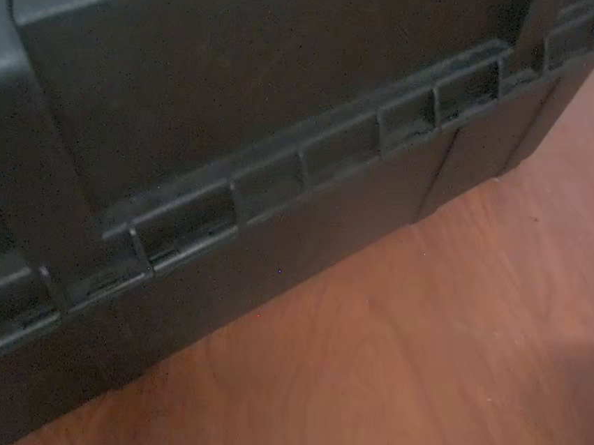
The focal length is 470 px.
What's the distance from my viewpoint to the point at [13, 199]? approx. 100 millimetres
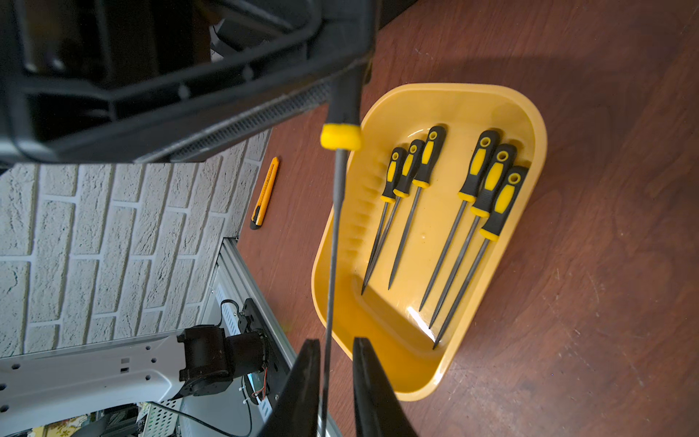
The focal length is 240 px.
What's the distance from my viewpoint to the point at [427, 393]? approx. 184 millimetres
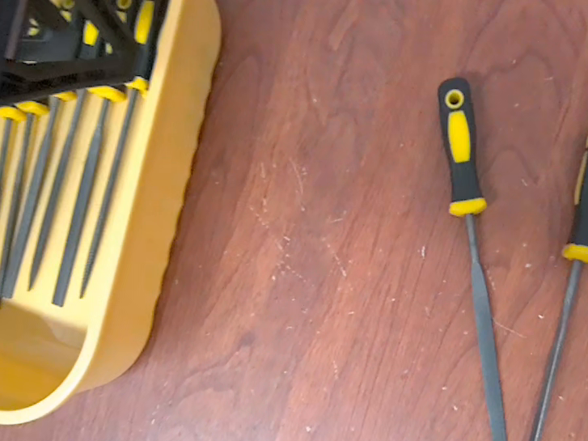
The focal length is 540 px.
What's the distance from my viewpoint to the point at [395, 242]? approx. 268 millimetres
